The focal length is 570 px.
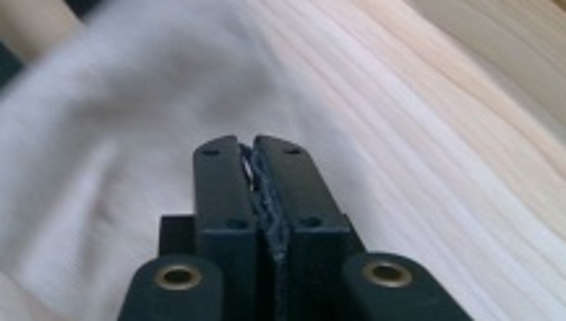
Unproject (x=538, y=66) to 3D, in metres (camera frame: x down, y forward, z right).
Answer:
(-0.030, 0.193, 0.080)

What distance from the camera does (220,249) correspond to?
67 mm

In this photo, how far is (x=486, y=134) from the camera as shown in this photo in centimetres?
17.9

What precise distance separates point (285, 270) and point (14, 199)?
6.7 cm

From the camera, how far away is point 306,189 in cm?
7.7

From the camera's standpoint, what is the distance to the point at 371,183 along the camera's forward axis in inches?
6.54

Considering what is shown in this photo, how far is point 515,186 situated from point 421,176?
2.6 centimetres

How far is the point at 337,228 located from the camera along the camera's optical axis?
0.07 metres

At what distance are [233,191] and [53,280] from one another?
0.06 meters

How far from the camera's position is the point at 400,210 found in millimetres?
164

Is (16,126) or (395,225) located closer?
(16,126)

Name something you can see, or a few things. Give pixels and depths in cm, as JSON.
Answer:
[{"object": "sock", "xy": [103, 131], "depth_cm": 11.4}]

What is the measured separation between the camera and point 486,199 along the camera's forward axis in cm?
16.9

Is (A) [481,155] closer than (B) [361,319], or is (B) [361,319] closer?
(B) [361,319]

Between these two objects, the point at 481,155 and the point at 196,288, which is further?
the point at 481,155

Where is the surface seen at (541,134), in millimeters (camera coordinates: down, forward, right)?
(-8, 182, 76)

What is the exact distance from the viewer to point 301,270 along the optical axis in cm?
6.7

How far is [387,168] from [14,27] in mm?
125
